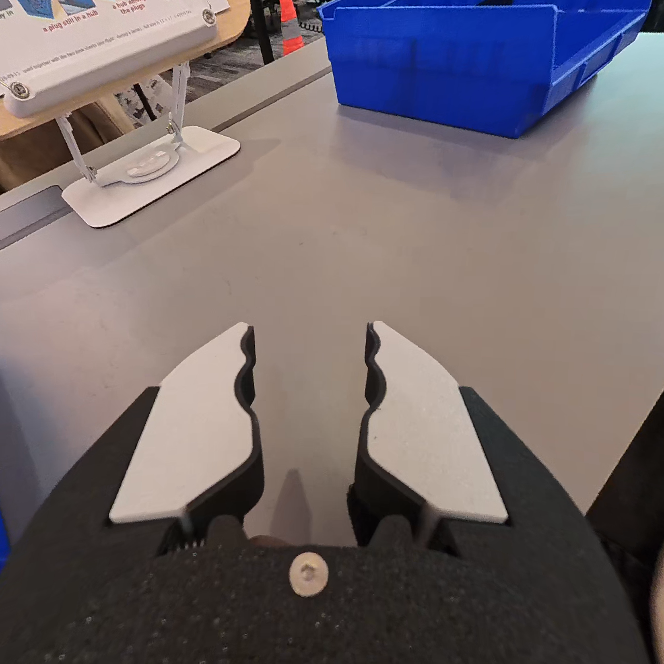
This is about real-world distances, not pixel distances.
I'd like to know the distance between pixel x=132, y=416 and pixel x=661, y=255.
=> Best guess: 33.2 centimeters.
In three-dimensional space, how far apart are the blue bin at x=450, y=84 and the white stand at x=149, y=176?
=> Roughly 37.5 centimeters in a straight line.
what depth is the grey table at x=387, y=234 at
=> Roughly 29.8 centimeters.
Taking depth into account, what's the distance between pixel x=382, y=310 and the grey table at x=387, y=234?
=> They're about 8.9 centimeters apart.
